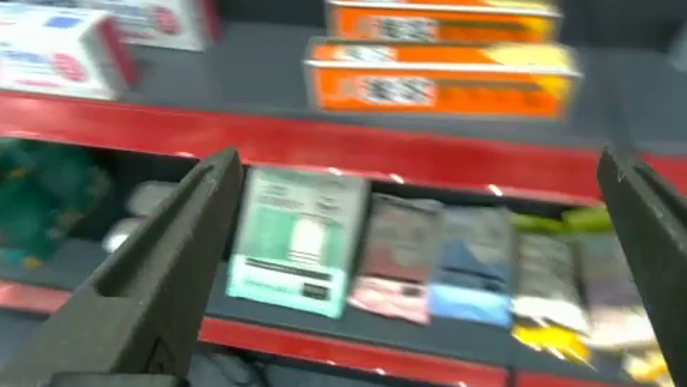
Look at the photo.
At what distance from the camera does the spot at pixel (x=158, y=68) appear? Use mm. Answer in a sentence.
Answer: The z-distance from the camera to the spot at pixel (x=158, y=68) is 423 millimeters.
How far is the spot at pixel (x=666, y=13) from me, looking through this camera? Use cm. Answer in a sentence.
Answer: The estimated depth of the spot at pixel (x=666, y=13) from the camera is 44.6 centimeters.
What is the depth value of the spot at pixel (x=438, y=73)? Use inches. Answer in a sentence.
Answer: The spot at pixel (x=438, y=73) has a depth from the camera of 12.6 inches.
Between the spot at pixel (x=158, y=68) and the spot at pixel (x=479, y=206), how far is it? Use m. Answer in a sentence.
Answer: The Euclidean distance from the spot at pixel (x=479, y=206) to the spot at pixel (x=158, y=68) measures 0.552 meters.
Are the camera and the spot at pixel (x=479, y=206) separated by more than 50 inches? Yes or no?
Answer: no
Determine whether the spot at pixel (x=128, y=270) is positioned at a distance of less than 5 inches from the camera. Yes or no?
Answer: yes
